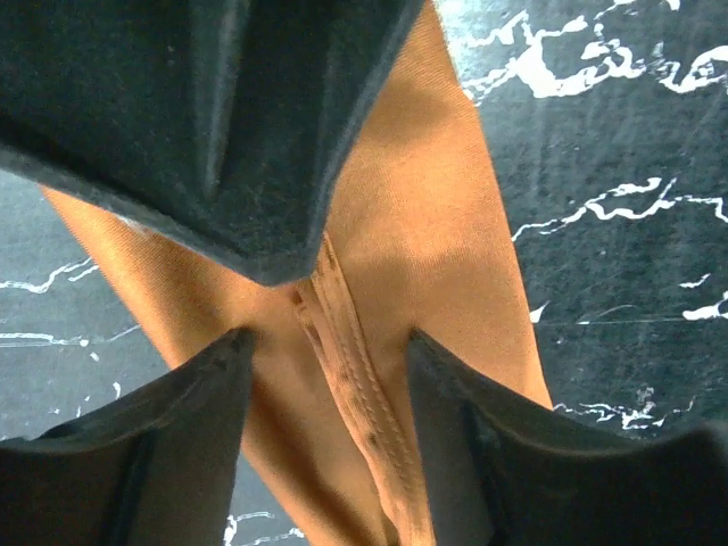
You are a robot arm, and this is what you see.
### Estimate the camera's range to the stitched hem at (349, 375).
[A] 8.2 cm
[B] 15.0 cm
B

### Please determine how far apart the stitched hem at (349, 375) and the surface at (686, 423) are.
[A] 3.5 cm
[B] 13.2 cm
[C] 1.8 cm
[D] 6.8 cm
B

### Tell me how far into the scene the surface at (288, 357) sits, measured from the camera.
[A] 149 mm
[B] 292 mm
A

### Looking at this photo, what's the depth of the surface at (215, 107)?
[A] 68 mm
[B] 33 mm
A

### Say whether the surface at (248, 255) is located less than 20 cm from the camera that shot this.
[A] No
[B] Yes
B

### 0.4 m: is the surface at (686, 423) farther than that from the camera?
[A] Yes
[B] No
B

